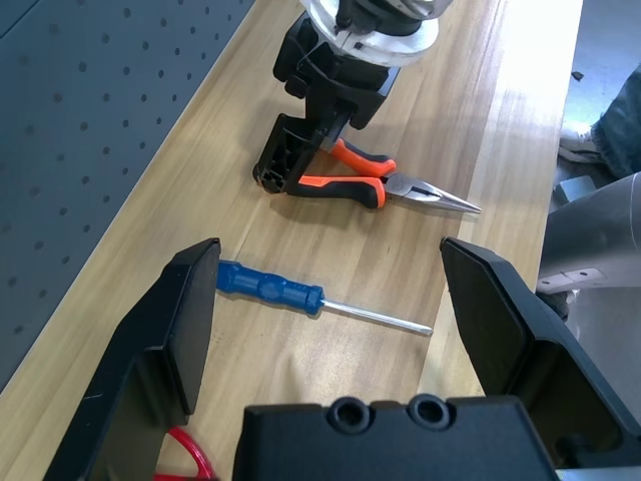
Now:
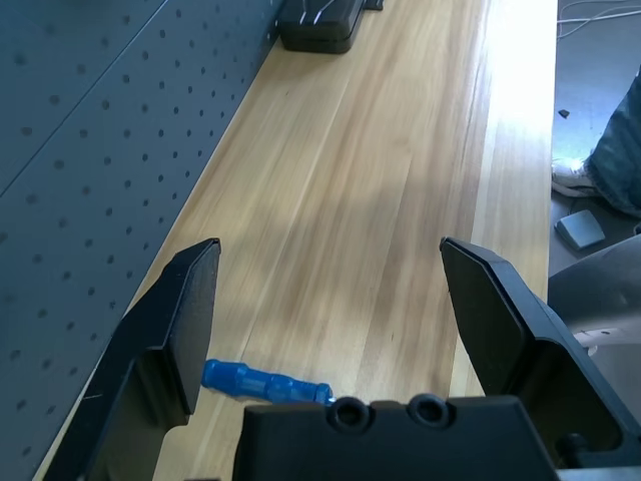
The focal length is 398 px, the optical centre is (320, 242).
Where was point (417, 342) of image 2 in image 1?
[412, 255]
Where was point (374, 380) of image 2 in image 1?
[366, 288]
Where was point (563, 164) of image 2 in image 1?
[570, 127]
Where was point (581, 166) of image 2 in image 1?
[588, 131]
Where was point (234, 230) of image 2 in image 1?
[235, 139]
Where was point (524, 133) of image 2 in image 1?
[542, 61]
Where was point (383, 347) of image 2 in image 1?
[378, 258]
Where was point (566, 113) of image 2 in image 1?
[580, 76]
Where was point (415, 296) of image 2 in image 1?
[414, 212]
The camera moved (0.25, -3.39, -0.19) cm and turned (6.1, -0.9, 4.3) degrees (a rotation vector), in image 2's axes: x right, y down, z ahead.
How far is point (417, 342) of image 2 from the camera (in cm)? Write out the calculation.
In image 1: (412, 255)
Lens distortion: small
With the camera's turn undone = (412, 255) rotated by (-6.1, 0.9, -4.3) degrees = (422, 291)
Shift in y = 291 - 342 = -51 px
Pixels from centre = 291 - 242 = 49 px
Depth = (focal length * move down - pixels from centre * move ahead) / shift = (398 * (-3.39) - 49 * (-0.19)) / (-51) = (-1349.22 - (-9.31)) / (-51) = -1339.91 / (-51) = 26.3 cm
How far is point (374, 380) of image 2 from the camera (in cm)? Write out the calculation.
In image 1: (366, 288)
Lens distortion: small
With the camera's turn undone = (366, 288) rotated by (-6.1, 0.9, -4.3) degrees = (378, 328)
Shift in y = 328 - 380 = -52 px
Pixels from centre = 328 - 242 = 86 px
Depth = (focal length * move down - pixels from centre * move ahead) / shift = (398 * (-3.39) - 86 * (-0.19)) / (-52) = (-1349.22 - (-16.34)) / (-52) = -1332.88 / (-52) = 25.6 cm
